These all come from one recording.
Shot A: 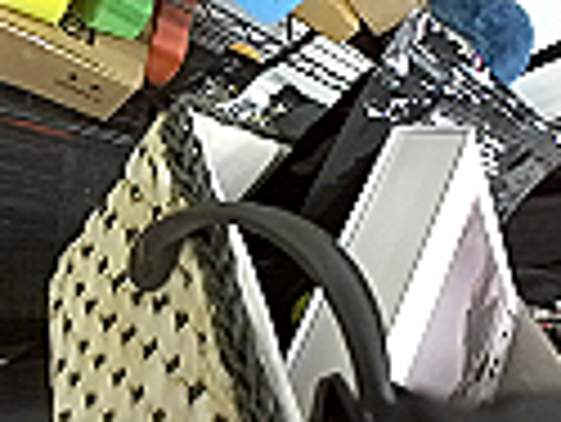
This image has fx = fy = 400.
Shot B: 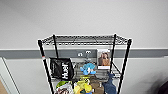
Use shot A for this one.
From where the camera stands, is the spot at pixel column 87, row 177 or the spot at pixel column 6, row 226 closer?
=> spot at pixel column 6, row 226
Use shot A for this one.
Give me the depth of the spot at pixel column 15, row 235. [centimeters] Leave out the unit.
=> 78.5
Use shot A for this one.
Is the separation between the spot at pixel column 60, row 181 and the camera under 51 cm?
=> No.
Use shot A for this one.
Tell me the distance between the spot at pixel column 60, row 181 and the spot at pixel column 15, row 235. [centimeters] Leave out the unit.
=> 15.2
